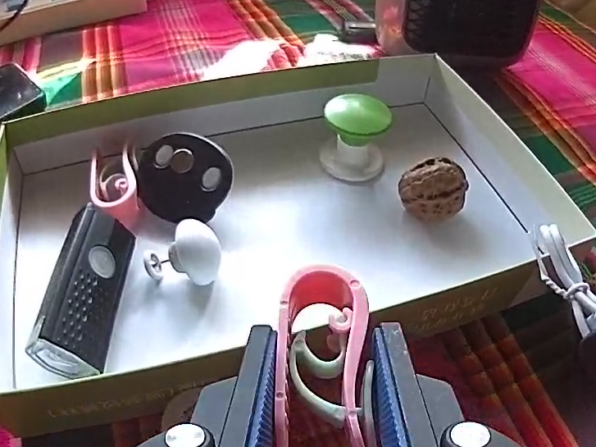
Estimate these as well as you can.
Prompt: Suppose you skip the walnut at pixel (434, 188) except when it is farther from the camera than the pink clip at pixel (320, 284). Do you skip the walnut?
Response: no

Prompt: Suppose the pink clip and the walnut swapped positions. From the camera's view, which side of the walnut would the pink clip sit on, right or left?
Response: right

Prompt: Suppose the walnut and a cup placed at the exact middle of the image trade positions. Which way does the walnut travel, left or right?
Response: left

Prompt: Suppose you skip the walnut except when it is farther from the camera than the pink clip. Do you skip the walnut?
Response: no

